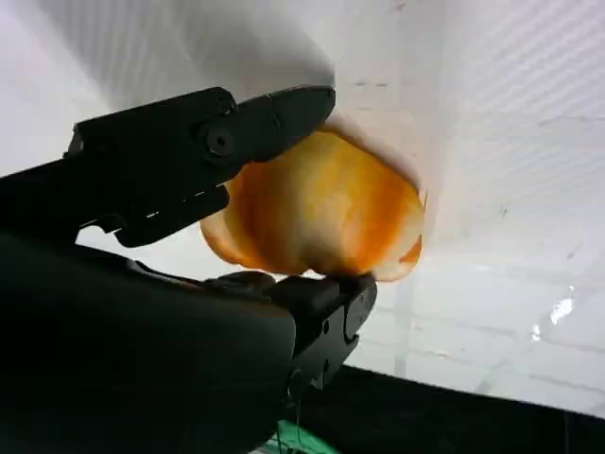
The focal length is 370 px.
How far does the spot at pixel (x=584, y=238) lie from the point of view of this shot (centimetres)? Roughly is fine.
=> 16
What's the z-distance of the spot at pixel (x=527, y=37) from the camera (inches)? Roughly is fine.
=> 4
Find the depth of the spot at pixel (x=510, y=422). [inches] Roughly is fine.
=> 24
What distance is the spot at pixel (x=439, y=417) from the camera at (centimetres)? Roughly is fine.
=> 64
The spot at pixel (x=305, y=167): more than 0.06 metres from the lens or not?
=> yep
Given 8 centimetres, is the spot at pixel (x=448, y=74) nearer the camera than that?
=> nope
